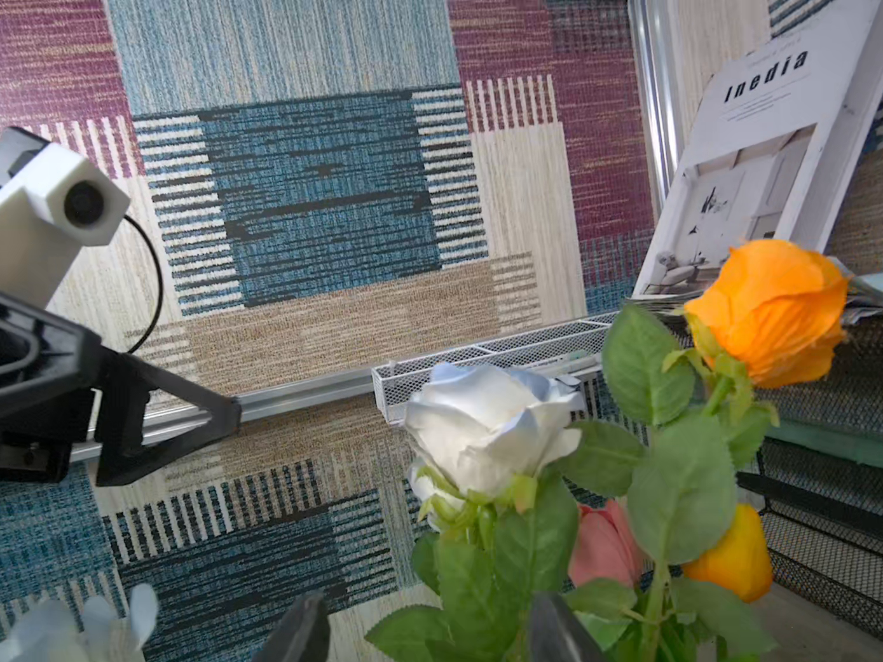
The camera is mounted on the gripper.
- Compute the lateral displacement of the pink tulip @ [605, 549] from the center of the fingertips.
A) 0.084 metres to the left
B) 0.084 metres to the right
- B) 0.084 metres to the right
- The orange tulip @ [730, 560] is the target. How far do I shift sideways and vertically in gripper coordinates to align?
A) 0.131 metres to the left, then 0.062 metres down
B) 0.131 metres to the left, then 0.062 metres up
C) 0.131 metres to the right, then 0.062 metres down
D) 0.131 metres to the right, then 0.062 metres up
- C) 0.131 metres to the right, then 0.062 metres down
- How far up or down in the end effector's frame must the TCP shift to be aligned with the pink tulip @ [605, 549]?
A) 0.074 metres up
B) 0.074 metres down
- B) 0.074 metres down
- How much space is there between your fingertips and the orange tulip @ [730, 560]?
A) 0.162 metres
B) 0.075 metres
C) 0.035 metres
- A) 0.162 metres
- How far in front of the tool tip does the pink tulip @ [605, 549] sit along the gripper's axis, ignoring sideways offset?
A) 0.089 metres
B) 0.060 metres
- A) 0.089 metres
